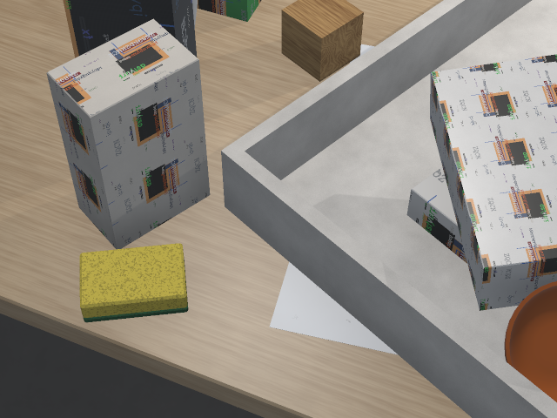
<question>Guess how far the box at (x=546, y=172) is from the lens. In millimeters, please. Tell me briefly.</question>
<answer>Close to 793 millimetres.</answer>
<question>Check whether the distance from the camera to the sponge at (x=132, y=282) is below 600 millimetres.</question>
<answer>no</answer>
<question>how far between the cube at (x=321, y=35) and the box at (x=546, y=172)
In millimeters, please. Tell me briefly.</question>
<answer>That's roughly 279 millimetres.</answer>
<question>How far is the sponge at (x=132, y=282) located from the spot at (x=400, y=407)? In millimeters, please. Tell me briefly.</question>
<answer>Around 238 millimetres, point to point.</answer>
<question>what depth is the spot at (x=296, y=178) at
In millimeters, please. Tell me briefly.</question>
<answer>About 925 millimetres.</answer>
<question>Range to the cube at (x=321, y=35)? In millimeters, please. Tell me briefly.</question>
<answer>About 967 millimetres from the camera.</answer>
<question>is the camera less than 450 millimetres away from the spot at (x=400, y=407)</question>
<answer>no</answer>
